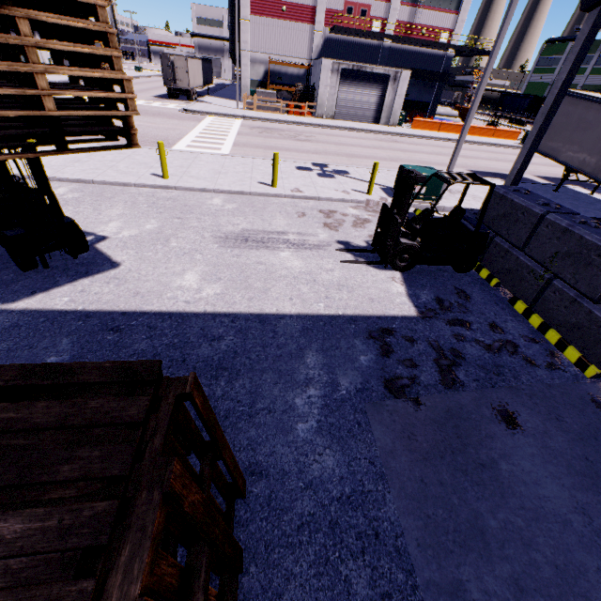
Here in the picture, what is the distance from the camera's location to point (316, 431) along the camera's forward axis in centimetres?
390

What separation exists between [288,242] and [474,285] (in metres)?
4.80

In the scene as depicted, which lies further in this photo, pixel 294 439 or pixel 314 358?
pixel 314 358

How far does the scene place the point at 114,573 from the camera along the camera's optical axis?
1321 millimetres

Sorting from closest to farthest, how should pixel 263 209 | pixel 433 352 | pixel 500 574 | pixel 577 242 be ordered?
1. pixel 500 574
2. pixel 433 352
3. pixel 577 242
4. pixel 263 209

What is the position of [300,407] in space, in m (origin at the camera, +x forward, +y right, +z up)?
(4.16, -0.01, -1.48)

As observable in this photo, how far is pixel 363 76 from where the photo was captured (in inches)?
1179

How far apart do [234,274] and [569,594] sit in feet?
20.9

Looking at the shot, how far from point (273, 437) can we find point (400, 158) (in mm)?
21014

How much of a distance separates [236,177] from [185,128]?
40.4 ft

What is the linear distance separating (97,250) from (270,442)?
19.7ft

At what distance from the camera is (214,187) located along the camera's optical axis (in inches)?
419

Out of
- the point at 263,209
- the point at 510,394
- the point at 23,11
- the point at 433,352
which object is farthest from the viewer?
the point at 263,209

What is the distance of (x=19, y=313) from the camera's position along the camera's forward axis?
5004mm

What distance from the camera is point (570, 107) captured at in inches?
589

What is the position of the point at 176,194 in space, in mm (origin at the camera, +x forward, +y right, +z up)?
(10062, -4167, 3538)

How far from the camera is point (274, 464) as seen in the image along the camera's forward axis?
11.5 feet

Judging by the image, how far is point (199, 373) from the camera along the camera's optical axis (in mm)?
4430

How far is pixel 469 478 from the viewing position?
349cm

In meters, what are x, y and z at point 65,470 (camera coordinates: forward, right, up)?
(1.53, -1.20, -0.87)

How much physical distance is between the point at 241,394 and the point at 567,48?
10006cm

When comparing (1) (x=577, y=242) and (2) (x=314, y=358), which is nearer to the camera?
(2) (x=314, y=358)

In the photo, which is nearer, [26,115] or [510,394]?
[26,115]
